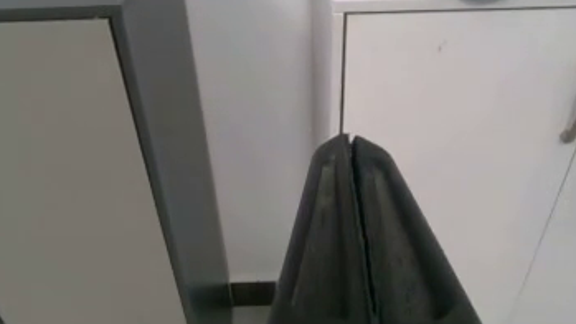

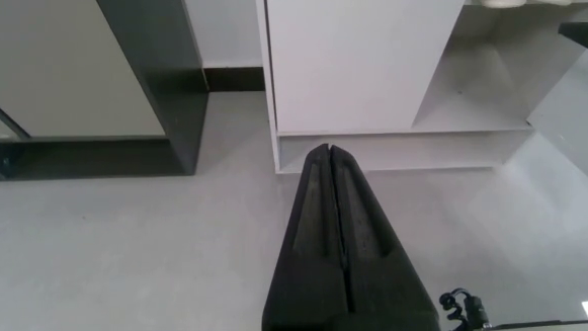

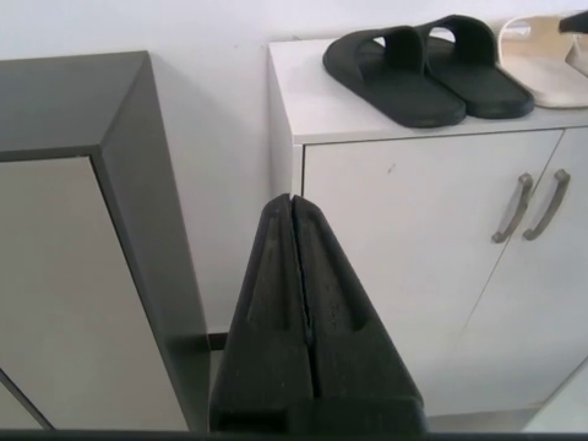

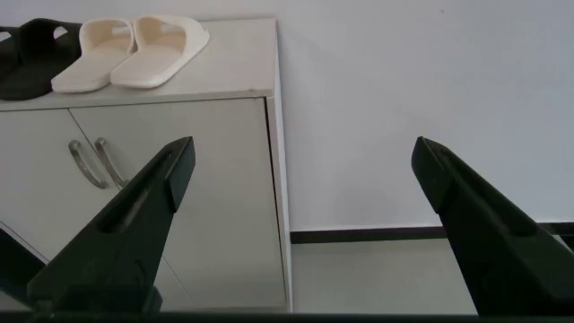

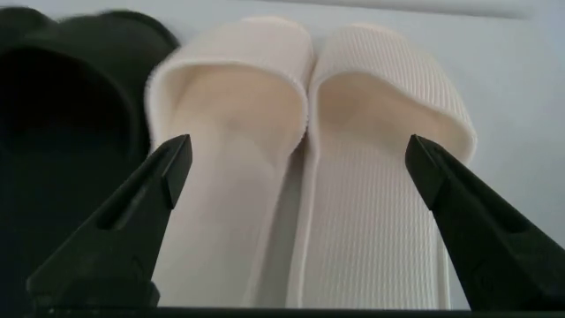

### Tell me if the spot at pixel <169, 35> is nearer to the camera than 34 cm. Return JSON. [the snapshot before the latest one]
{"answer": false}

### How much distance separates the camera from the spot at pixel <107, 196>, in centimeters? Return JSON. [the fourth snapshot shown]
{"answer_cm": 51.7}

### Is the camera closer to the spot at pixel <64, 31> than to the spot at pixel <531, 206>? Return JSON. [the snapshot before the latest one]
{"answer": true}

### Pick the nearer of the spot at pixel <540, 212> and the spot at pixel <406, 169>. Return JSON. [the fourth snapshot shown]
{"answer": "spot at pixel <406, 169>"}

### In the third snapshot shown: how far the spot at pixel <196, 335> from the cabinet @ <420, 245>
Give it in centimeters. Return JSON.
{"answer_cm": 51.4}

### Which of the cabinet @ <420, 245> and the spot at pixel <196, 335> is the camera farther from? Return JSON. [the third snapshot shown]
{"answer": "spot at pixel <196, 335>"}

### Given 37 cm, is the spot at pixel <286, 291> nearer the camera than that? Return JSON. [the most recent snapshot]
{"answer": true}

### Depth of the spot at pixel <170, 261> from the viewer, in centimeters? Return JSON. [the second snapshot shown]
{"answer_cm": 62.4}

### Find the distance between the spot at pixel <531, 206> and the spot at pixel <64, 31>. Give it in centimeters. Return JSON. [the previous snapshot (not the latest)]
{"answer_cm": 152.3}

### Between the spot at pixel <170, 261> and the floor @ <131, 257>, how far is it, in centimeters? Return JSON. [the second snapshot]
{"answer_cm": 7.4}

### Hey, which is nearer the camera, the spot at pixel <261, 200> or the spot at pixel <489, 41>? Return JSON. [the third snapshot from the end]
{"answer": "spot at pixel <489, 41>"}

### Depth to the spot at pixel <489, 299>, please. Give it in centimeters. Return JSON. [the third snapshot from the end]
{"answer_cm": 57.3}

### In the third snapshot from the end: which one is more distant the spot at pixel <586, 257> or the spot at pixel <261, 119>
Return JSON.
{"answer": "spot at pixel <261, 119>"}

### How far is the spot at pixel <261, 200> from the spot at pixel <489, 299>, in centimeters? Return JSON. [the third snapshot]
{"answer_cm": 40.5}

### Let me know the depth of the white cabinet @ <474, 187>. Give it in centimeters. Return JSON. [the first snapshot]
{"answer_cm": 58.4}

